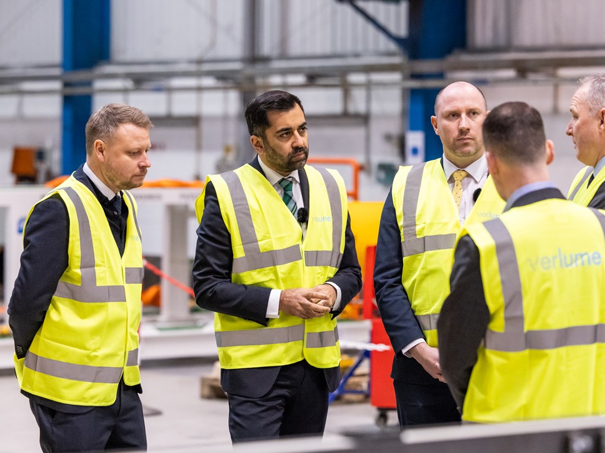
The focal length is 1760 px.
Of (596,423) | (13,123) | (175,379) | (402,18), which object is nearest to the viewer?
(596,423)

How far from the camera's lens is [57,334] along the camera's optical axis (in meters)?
6.28

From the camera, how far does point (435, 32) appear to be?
975 inches

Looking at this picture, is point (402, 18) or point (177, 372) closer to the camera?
point (177, 372)

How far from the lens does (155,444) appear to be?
12.9m

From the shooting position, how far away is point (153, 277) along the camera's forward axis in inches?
1012

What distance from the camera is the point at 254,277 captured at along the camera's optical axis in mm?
6558

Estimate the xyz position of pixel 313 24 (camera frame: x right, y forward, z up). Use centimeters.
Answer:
(17, 2757, 317)

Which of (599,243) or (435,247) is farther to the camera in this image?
(435,247)

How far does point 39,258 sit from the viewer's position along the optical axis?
239 inches

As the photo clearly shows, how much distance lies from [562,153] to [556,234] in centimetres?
1905

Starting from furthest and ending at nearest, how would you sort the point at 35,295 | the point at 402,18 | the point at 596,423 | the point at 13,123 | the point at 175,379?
the point at 13,123 > the point at 402,18 > the point at 175,379 > the point at 35,295 > the point at 596,423

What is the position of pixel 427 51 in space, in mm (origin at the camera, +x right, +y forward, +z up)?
(1761, 24777, 2463)

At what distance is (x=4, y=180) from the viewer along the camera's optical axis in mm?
33089

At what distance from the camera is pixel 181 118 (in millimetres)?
29630

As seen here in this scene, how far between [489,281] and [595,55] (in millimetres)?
18433

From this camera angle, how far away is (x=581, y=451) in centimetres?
398

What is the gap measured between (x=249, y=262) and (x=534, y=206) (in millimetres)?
2130

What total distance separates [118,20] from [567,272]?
26546 millimetres

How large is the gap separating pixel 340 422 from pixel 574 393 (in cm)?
941

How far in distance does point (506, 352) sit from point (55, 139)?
2808 cm

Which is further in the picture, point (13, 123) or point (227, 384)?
point (13, 123)

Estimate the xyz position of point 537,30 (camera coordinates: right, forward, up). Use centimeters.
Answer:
(324, 2427, 270)
